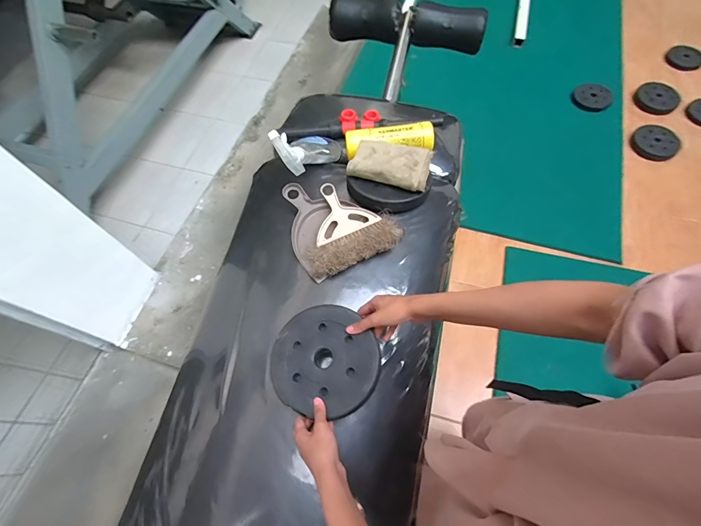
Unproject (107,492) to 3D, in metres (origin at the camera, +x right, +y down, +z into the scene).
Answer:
(-0.762, 0.721, 1.161)

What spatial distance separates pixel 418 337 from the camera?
2.242ft

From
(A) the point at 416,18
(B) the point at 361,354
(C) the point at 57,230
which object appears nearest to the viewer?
(B) the point at 361,354

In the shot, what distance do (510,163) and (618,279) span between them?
98.1 cm

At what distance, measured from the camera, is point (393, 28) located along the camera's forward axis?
119.7 centimetres

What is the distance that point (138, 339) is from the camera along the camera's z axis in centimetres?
128.8

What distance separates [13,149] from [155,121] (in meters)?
0.82

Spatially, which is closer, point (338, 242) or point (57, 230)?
point (338, 242)

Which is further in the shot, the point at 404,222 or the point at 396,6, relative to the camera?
the point at 396,6

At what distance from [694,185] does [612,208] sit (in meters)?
0.37

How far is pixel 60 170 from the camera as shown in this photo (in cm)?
154.1

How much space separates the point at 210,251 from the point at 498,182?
164.1 centimetres

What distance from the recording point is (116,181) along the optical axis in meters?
2.06

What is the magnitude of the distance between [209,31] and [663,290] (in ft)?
8.36

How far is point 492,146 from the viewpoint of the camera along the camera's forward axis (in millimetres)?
2097

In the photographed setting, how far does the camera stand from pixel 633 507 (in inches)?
6.93

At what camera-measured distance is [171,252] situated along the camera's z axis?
1.45m

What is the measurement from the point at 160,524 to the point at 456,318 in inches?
21.18

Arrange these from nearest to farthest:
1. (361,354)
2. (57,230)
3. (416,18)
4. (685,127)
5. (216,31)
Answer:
(361,354)
(57,230)
(416,18)
(685,127)
(216,31)

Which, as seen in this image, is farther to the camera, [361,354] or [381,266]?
[381,266]

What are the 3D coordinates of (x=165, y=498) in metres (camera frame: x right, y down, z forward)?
(-0.284, 0.361, 0.567)

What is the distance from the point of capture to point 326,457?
0.45 meters

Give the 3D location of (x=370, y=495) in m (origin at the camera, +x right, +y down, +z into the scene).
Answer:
(0.031, 0.365, 0.580)
